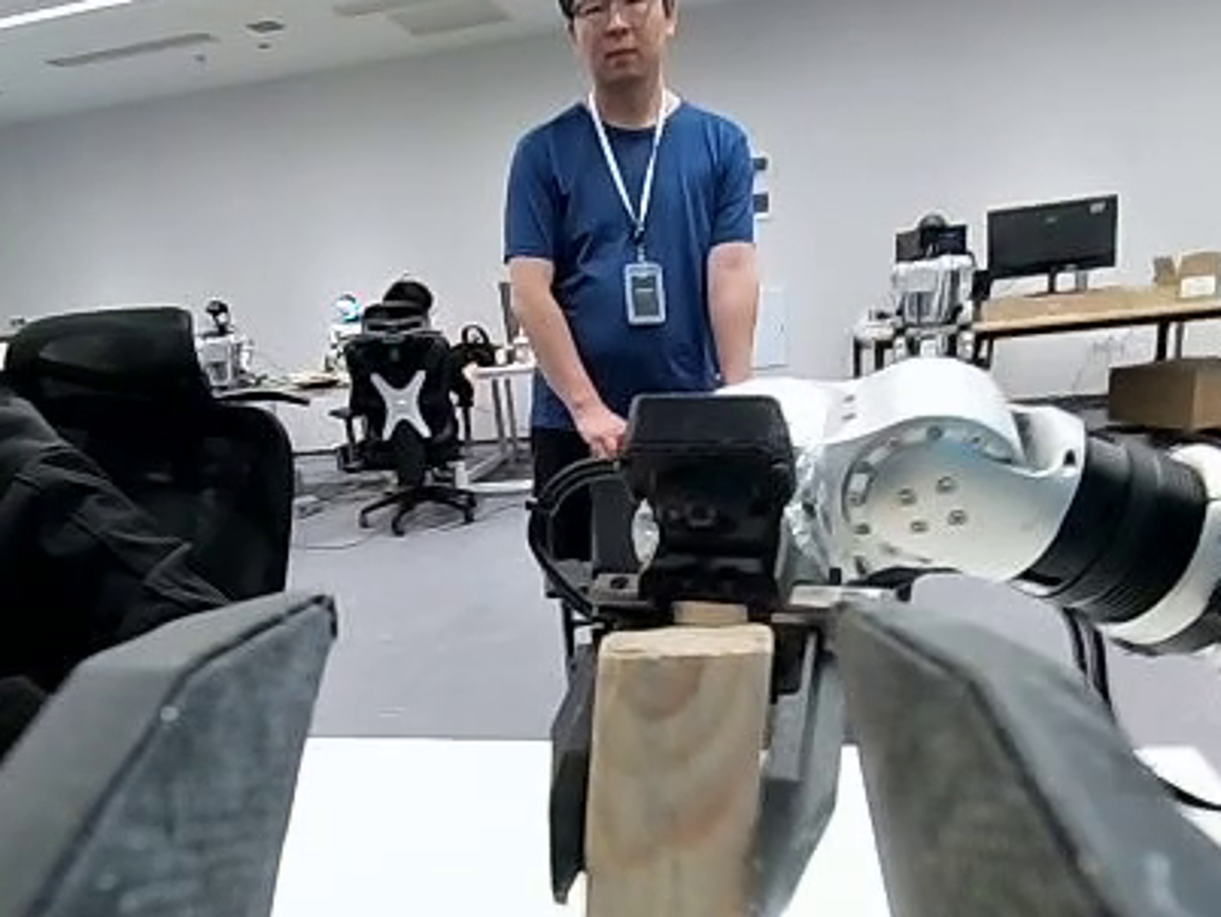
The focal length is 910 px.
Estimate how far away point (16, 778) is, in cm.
6.2
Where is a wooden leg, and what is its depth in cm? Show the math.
Position in the image: (684, 690)
Endpoints: (587, 901), (744, 913)
Size in pixels = sqrt((744 - 587)**2 + (913 - 901)**2) = 157 px
Physical size ~ 3.6 cm
Depth = focal length * physical size / size in pixels = 910 * 3.6 / 157 = 20.9 cm
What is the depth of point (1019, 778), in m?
0.063
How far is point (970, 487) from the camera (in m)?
0.305
